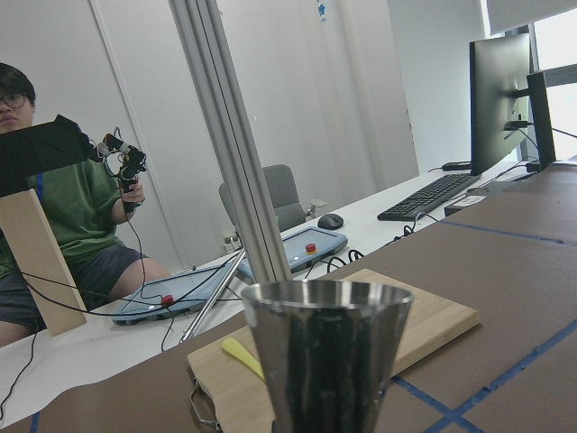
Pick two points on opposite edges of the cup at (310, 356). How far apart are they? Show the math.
Physical size ≈ 5.5 cm
Edge pixels: (259, 356), (395, 356)
Size in pixels = 395 - 259 = 136 px
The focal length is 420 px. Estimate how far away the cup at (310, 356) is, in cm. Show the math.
Depth = focal length * physical size / size in pixels = 420 * 5.5 / 136 = 17.0 cm
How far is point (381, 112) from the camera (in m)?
2.581
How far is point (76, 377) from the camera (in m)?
0.892
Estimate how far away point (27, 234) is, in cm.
109.1
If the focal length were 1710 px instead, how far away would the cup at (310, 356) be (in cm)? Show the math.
Depth = focal length * physical size / size in pixels = 1710 * 5.5 / 136 = 69.2 cm
